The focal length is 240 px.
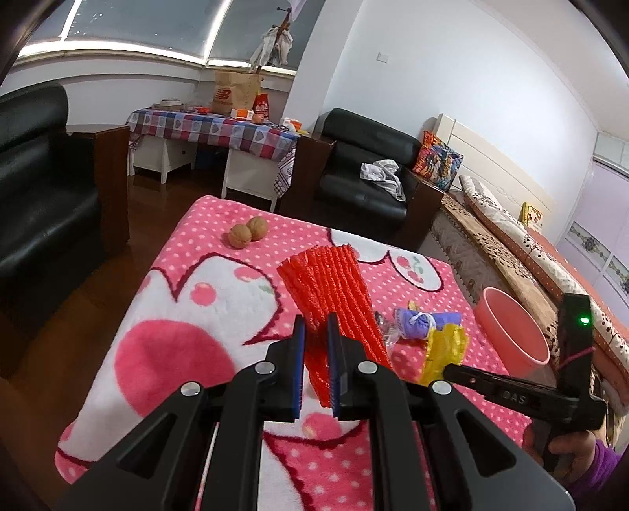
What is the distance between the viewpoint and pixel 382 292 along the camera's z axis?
35.7cm

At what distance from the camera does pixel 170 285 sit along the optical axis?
0.754 feet

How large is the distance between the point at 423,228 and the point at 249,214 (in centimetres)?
127.0

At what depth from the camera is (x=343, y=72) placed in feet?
5.02

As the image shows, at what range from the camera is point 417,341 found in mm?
290

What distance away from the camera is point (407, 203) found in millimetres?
1367

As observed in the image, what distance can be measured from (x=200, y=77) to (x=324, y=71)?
1232 millimetres

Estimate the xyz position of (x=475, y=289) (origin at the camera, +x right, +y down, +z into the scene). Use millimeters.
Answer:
(678, 128, 864)

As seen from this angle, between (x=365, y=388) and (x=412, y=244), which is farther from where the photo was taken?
(x=412, y=244)

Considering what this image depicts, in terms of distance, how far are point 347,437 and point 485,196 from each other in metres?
1.78

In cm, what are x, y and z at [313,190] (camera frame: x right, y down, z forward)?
(-1.1, -39.0, 134.5)

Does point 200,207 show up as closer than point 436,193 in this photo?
Yes

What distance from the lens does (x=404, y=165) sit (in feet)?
5.40

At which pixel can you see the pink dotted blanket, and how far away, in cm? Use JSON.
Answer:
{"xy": [177, 315], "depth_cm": 20.8}

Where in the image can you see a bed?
[531, 252]

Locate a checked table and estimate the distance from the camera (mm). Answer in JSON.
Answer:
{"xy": [212, 130], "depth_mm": 1226}

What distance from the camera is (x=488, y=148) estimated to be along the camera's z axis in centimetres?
154.7

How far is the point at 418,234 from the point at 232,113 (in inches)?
58.39

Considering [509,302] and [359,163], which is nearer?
[509,302]

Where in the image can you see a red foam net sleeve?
(334, 283)

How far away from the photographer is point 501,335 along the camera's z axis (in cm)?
30.4
